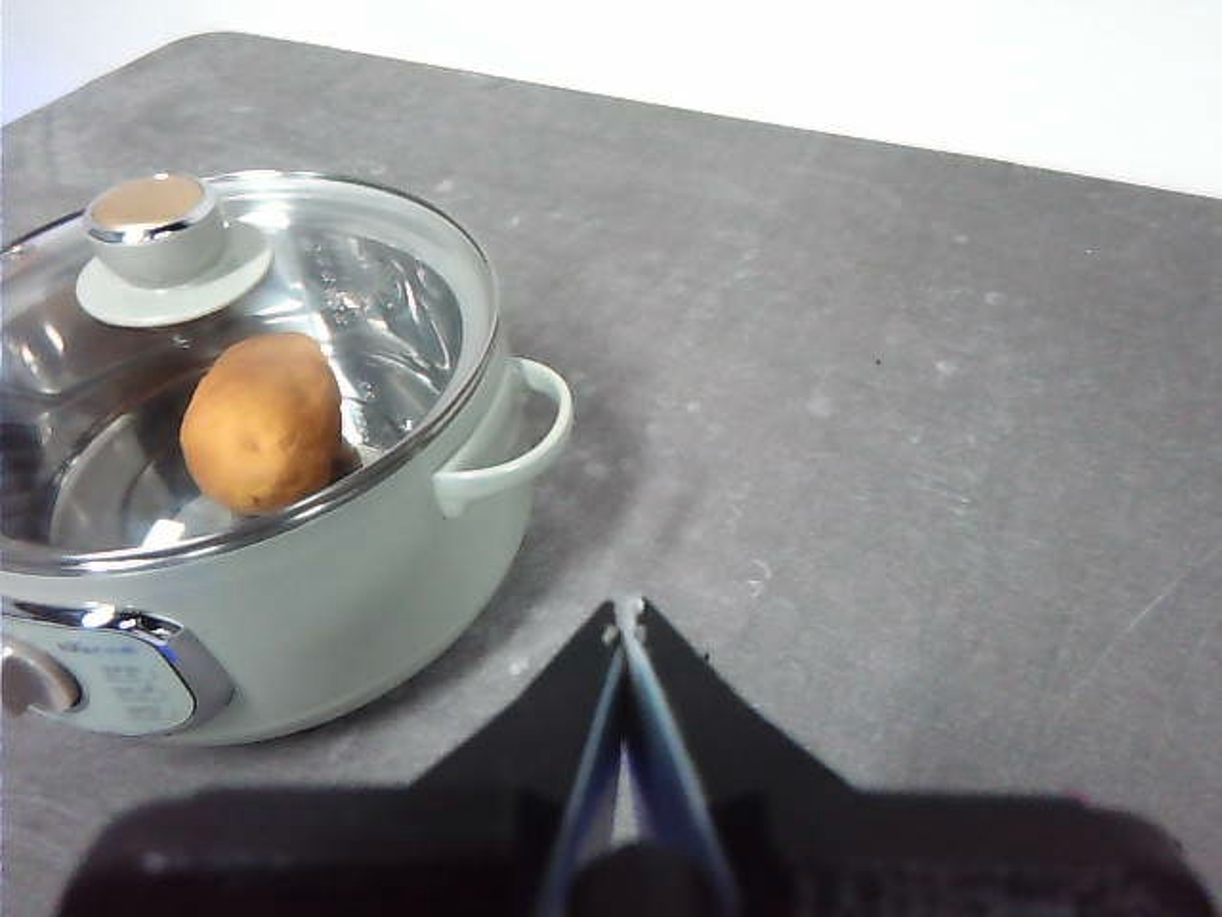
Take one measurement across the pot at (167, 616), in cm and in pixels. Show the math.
Physical span ~ 25.7 cm
Edge pixels: (286, 172), (286, 732)
Span in the image = 732 - 172 = 560 px
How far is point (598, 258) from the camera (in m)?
0.618
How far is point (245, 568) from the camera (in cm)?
27.8
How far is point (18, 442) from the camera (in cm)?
37.5
